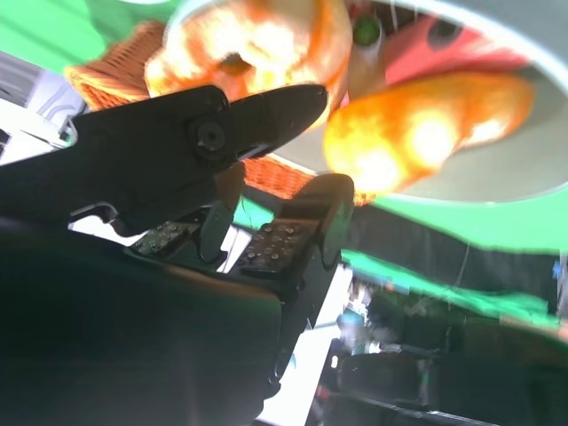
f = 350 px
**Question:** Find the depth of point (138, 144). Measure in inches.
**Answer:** 2.8 in.

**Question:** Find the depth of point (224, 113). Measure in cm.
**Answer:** Maybe 8.1 cm.

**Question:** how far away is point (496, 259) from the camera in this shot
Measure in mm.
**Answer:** It's about 990 mm away.

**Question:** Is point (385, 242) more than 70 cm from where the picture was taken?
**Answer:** yes

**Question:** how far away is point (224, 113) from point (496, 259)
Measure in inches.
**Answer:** Roughly 43.7 in.

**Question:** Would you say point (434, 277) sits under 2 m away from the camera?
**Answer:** yes

